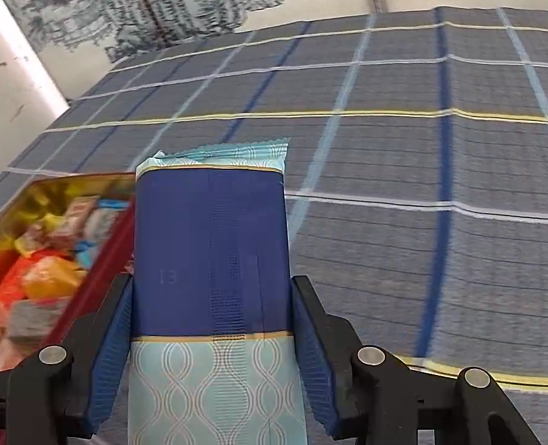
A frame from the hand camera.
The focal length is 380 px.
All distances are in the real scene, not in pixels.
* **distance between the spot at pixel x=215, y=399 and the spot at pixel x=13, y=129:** 124.1 cm
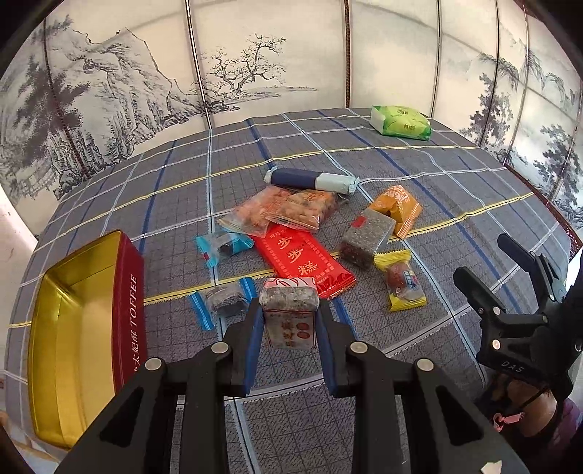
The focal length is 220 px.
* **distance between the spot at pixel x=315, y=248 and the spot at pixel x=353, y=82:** 75.5 cm
